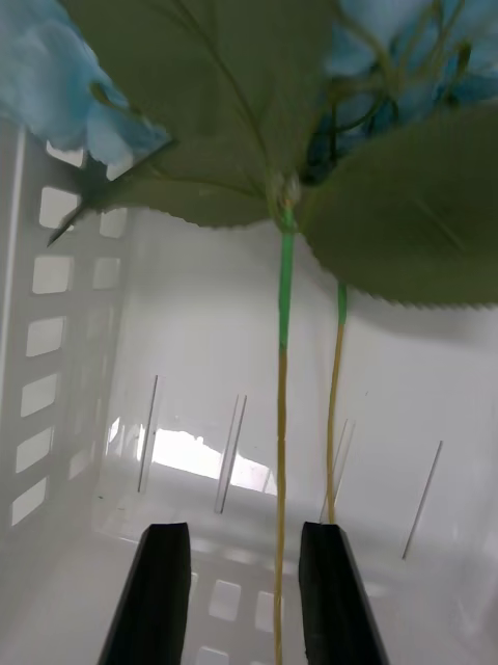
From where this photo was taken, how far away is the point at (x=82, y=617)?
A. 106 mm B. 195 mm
B. 195 mm

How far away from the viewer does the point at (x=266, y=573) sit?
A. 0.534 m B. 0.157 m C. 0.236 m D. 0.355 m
C. 0.236 m

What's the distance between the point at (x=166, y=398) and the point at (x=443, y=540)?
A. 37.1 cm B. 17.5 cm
B. 17.5 cm

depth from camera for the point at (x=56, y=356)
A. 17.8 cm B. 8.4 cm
A. 17.8 cm

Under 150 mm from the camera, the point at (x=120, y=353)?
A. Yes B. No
B. No

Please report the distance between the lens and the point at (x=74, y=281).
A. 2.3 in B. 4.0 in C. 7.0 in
C. 7.0 in

